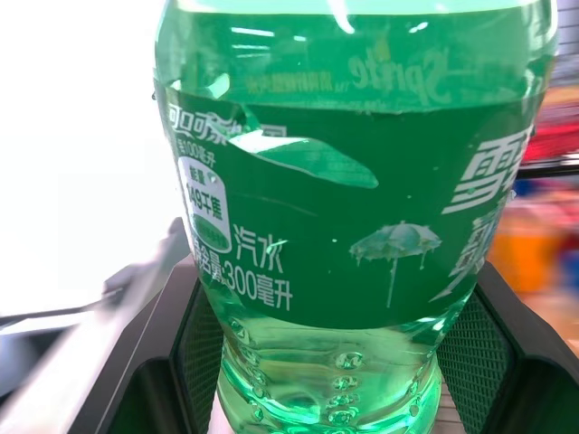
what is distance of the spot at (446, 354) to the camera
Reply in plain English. Roughly 0.078 m.
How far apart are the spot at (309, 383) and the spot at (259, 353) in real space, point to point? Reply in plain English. Looks like 0.012 m.
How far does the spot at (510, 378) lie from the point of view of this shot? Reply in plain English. It's about 0.060 m away.
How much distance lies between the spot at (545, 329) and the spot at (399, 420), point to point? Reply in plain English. ~0.036 m
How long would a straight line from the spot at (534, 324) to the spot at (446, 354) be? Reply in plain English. ~0.021 m
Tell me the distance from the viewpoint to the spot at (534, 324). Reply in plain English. Looks like 0.062 m.
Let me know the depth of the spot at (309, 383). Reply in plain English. The depth is 0.067 m.
